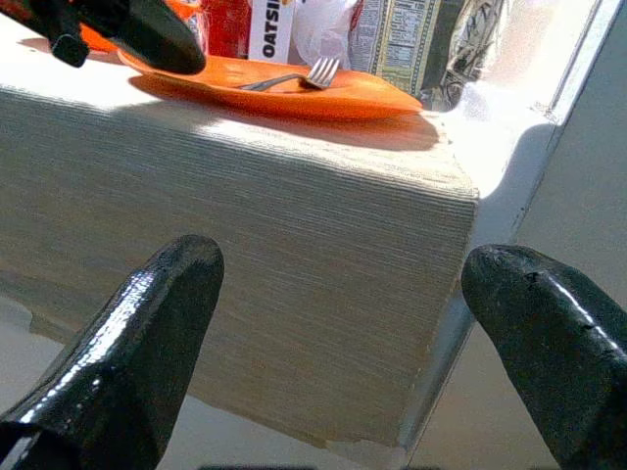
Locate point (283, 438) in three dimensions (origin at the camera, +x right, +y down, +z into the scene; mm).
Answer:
(-21, 147, 275)

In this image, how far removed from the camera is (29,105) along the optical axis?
202 mm

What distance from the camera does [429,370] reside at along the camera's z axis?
0.664ft

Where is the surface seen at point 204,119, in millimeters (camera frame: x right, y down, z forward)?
(-56, -55, 201)

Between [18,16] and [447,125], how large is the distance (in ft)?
0.888

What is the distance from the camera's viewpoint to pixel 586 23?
144 millimetres

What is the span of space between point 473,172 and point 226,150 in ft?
0.374

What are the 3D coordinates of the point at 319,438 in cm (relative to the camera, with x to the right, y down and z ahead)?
(0.4, 13.9, 26.0)

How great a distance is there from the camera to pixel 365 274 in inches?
7.18

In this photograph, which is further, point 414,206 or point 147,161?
point 147,161

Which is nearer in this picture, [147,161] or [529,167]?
[529,167]

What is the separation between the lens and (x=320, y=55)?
481 mm

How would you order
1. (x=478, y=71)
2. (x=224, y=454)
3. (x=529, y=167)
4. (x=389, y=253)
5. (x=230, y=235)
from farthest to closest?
(x=478, y=71), (x=224, y=454), (x=230, y=235), (x=389, y=253), (x=529, y=167)

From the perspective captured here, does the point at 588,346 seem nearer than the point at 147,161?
Yes

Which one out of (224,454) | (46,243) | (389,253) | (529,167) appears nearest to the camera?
(529,167)

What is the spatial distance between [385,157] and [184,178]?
9.8cm

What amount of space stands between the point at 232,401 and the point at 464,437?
0.486 feet

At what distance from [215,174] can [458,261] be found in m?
0.115

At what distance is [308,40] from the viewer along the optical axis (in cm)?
46.9

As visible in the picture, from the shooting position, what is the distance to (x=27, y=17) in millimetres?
169

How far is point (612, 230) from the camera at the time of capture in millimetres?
151

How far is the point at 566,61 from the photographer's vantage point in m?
0.152

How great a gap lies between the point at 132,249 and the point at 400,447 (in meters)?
0.196
